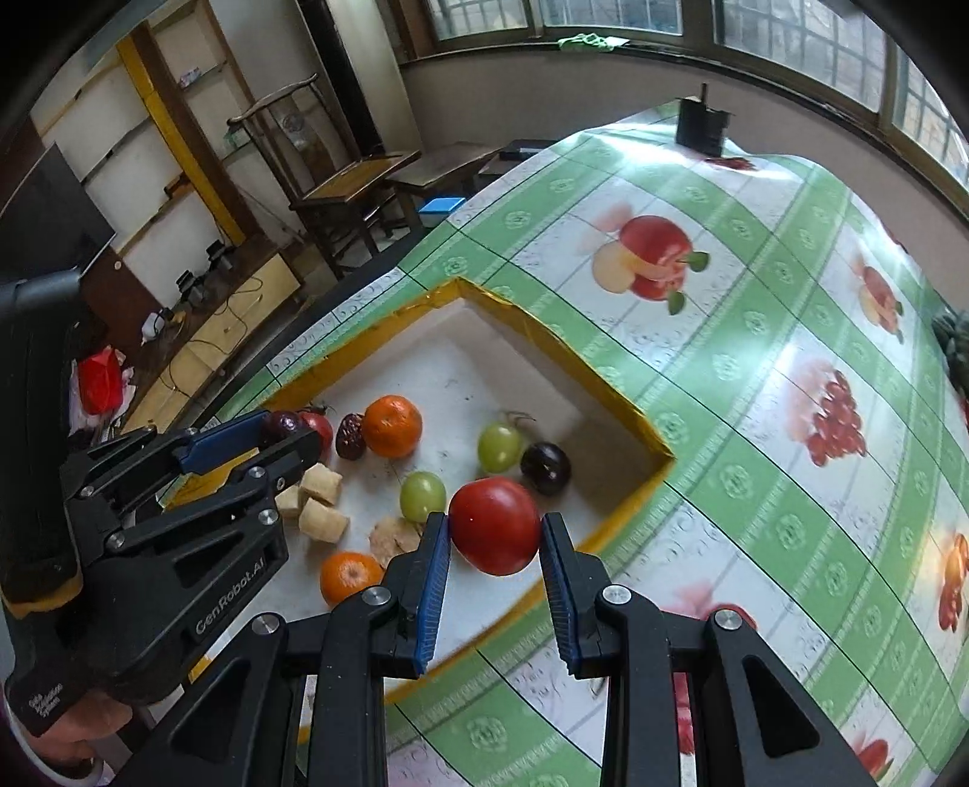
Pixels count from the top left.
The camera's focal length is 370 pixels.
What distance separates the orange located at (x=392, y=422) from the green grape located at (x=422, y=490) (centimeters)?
4.3
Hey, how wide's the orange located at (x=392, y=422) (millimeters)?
35
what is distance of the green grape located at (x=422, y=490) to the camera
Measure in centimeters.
19.0
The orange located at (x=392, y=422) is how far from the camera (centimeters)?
20.3
